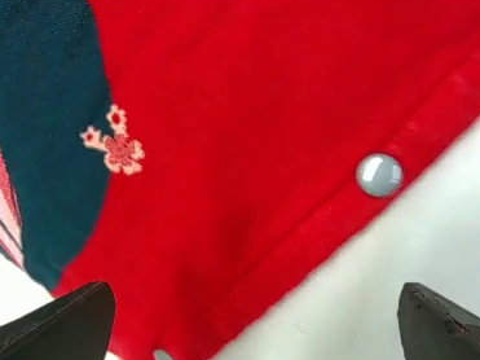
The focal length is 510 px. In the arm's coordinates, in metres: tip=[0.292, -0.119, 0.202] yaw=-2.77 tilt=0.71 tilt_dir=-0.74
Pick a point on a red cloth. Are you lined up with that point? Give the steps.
Red cloth: pixel (459, 7)
Going straight down, the gripper lands at: (378, 186)
Offset right in the picture ≈ 0.050 m
Offset up in the picture ≈ 0.080 m
Picture right, in the arm's axes = (cos(yaw), sin(yaw)) = (cos(-2.77), sin(-2.77)) = (-0.932, -0.363)
Picture up, in the arm's axes = (-sin(yaw), cos(yaw)) = (0.363, -0.932)
Move = offset right · picture right + offset up · picture up = 0.050 · (-0.932, -0.363) + 0.080 · (0.363, -0.932) = (-0.018, -0.093) m
Target = tip + move = (0.292, -0.119) + (-0.018, -0.093) = (0.274, -0.212) m
Distance to move = √((-0.018)² + (-0.093)²) = 0.095 m
Lined up (within 0.02 m)? 0.095 ≥ 0.02, so no
